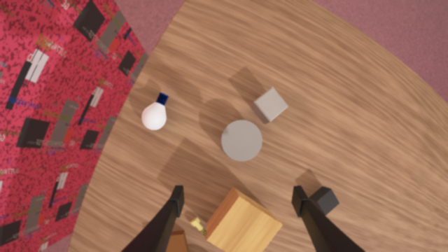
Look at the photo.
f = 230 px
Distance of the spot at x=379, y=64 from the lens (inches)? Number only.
11.3
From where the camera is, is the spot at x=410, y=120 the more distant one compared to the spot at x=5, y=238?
no
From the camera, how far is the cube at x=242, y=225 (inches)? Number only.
7.9
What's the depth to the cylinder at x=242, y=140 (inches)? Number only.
9.3
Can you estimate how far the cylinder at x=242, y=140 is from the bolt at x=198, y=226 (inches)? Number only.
4.2
